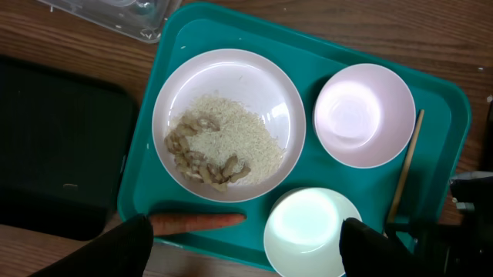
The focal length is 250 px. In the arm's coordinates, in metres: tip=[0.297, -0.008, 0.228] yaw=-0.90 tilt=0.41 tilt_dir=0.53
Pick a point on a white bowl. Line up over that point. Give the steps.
White bowl: at (233, 73)
Spot straight below the gripper: (235, 158)
Offset right in the picture ≈ -0.004 m
Offset up in the picture ≈ 0.105 m
Picture right, in the arm's axes = (cos(yaw), sin(yaw)) = (cos(-0.90), sin(-0.90)) = (0.622, -0.783)
Picture up, in the arm's axes = (-sin(yaw), cos(yaw)) = (0.783, 0.622)
Move = offset right × picture right + offset up × picture up = -0.004 × (0.622, -0.783) + 0.105 × (0.783, 0.622) = (0.080, 0.068) m
New position = tip + move = (0.297, -0.008) + (0.080, 0.068) = (0.377, 0.060) m
Length of the move = √(0.080² + 0.068²) = 0.105 m
Lined up already (within 0.02 m)? 0.105 ≥ 0.02, so no
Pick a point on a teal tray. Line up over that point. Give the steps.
Teal tray: at (206, 27)
Spot straight below the gripper: (235, 158)
Offset right in the picture ≈ -0.039 m
Offset up in the picture ≈ 0.162 m
Picture right, in the arm's axes = (cos(yaw), sin(yaw)) = (cos(-0.90), sin(-0.90)) = (0.622, -0.783)
Picture up, in the arm's axes = (-sin(yaw), cos(yaw)) = (0.783, 0.622)
Move = offset right × picture right + offset up × picture up = -0.039 × (0.622, -0.783) + 0.162 × (0.783, 0.622) = (0.103, 0.131) m
New position = tip + move = (0.297, -0.008) + (0.103, 0.131) = (0.400, 0.123) m
Length of the move = √(0.103² + 0.131²) = 0.167 m
Lined up already (within 0.02 m)? 0.167 ≥ 0.02, so no
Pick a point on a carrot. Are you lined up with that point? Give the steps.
Carrot: at (170, 223)
Spot straight below the gripper: (235, 158)
Offset right in the picture ≈ -0.077 m
Offset up in the picture ≈ -0.079 m
Picture right, in the arm's axes = (cos(yaw), sin(yaw)) = (cos(-0.90), sin(-0.90)) = (0.622, -0.783)
Picture up, in the arm's axes = (-sin(yaw), cos(yaw)) = (0.783, 0.622)
Move = offset right × picture right + offset up × picture up = -0.077 × (0.622, -0.783) + (-0.079) × (0.783, 0.622) = (-0.110, 0.011) m
New position = tip + move = (0.297, -0.008) + (-0.110, 0.011) = (0.187, 0.003) m
Length of the move = √((-0.110)² + 0.011²) = 0.111 m
Lined up (within 0.02 m)? 0.111 ≥ 0.02, so no
